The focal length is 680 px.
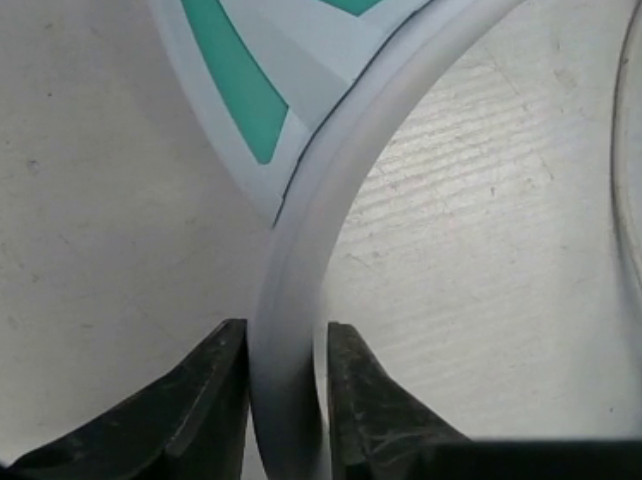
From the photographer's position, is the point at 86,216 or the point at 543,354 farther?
the point at 543,354

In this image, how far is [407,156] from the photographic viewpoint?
5.96 inches

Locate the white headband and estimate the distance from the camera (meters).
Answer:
(351, 127), 0.112 meters

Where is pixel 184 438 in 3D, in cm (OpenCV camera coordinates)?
(-1.7, 2.5, 8.4)

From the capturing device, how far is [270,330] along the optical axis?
12.7 cm

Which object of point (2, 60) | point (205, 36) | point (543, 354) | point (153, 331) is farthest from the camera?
point (543, 354)

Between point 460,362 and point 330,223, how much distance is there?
73mm

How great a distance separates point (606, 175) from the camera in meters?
0.16

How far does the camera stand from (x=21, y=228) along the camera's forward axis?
14.3cm

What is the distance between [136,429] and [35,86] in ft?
0.26

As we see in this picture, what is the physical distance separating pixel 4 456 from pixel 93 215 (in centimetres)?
6.8

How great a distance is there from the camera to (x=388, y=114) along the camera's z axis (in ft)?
0.37

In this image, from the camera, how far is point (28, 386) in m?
0.16

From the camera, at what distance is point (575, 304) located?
17.3 cm

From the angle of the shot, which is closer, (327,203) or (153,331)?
(327,203)

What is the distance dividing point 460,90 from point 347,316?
0.06m

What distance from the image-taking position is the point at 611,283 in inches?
6.79

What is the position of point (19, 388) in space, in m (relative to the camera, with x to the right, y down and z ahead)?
(-0.071, 0.035, 0.156)
